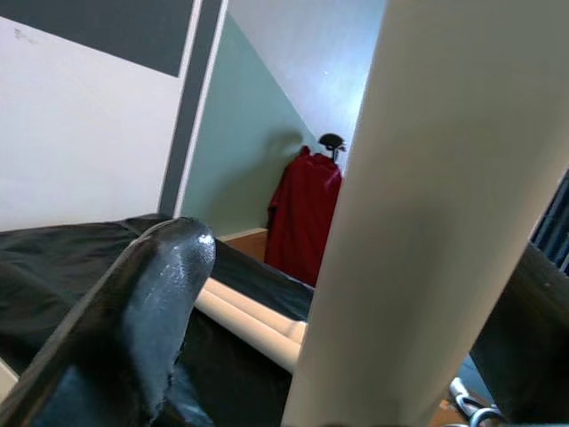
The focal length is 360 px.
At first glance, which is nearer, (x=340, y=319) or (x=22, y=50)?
(x=340, y=319)

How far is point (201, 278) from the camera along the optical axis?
3.49 inches

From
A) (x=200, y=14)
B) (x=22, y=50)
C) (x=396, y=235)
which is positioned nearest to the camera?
(x=396, y=235)

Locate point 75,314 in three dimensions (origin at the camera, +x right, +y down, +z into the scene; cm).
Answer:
(-3.6, 1.7, 6.0)

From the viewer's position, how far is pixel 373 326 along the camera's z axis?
0.066 m

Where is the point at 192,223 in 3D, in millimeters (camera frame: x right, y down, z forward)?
(-25, 3, 92)

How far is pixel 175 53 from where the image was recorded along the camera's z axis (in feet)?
2.919

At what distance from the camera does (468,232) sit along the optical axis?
0.057 metres

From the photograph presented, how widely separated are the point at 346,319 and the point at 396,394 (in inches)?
0.67

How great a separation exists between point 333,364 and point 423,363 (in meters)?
0.017

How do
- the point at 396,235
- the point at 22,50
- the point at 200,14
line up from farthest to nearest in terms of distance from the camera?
1. the point at 200,14
2. the point at 22,50
3. the point at 396,235

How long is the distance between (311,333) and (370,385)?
0.015 m

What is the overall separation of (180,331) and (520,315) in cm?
6.7

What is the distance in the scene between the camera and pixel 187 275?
0.262ft

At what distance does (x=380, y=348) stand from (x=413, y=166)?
34 mm

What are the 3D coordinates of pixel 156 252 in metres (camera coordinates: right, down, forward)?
(-0.027, 0.008, 0.072)

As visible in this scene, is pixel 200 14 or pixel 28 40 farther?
pixel 200 14

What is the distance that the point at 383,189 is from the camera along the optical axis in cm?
6.0

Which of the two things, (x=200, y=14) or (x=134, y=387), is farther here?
(x=200, y=14)

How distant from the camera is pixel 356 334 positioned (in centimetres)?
6.8

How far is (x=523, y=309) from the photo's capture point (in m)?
0.064

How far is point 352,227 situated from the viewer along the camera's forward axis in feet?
0.214
